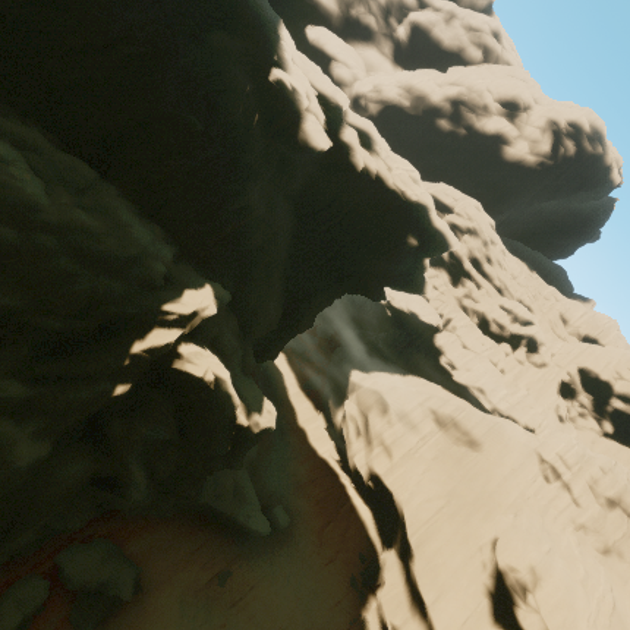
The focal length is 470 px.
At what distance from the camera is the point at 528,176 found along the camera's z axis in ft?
221

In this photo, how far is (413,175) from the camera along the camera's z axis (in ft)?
94.9

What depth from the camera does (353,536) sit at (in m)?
30.9

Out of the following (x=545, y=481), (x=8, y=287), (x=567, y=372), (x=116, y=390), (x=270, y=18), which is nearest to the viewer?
(x=8, y=287)

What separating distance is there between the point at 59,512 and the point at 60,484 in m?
3.86

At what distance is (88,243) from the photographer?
14.8 m

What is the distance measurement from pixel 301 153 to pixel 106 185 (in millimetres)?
8560

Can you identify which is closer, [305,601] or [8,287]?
[8,287]

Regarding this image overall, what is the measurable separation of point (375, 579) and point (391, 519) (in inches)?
153

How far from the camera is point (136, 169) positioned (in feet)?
60.4

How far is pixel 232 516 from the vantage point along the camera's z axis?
23.7 m

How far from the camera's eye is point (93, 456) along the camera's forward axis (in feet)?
49.3

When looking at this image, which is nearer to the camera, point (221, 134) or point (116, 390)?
point (116, 390)

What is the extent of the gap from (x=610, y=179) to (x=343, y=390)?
2548 inches

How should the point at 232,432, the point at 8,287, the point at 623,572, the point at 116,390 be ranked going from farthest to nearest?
the point at 623,572 > the point at 232,432 > the point at 116,390 > the point at 8,287

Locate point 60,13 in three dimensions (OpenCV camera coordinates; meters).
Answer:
(-8.67, -10.39, 16.16)

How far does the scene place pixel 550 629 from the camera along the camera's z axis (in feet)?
75.9

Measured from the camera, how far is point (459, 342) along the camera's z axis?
1746 inches

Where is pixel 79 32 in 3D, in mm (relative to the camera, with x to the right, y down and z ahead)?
(-8276, -10052, 16671)

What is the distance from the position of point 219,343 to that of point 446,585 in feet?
63.7

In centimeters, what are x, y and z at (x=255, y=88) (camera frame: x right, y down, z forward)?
(-243, -957, 1942)

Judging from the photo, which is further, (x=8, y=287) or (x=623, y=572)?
(x=623, y=572)

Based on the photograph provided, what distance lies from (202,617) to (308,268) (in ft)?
58.2
